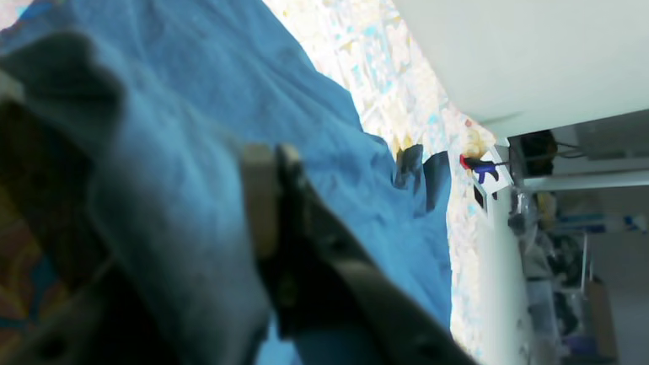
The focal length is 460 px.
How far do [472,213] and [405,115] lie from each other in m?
0.386

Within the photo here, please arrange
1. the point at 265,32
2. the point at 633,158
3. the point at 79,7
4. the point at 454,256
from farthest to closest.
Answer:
the point at 633,158 > the point at 454,256 > the point at 265,32 > the point at 79,7

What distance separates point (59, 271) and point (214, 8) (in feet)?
0.643

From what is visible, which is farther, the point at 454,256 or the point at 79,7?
the point at 454,256

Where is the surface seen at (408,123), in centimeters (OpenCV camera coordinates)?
(11.5, -8.3, 68.6)

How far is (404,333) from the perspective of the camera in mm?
69

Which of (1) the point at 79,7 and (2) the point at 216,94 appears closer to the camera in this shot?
(1) the point at 79,7

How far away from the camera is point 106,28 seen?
22.4 centimetres

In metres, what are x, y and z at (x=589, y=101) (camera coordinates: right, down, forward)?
(0.482, -0.148, 0.940)

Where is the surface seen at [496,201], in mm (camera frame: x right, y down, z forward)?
(432, 50, 1257)

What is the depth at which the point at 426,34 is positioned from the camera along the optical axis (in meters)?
0.765

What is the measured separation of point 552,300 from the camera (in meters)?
1.478

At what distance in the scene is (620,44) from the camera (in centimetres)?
79.0

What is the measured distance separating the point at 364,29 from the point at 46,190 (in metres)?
0.474

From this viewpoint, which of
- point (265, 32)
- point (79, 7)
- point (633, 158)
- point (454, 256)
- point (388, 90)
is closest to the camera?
point (79, 7)

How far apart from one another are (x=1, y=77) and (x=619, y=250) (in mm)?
2583

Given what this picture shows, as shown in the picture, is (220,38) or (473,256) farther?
(473,256)

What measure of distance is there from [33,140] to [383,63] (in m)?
0.501

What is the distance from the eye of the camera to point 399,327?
70 millimetres

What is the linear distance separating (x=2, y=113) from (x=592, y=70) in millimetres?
901

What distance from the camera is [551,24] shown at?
748 mm

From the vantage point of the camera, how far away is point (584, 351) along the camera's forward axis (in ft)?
6.273

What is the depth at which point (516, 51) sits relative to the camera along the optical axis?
809 millimetres
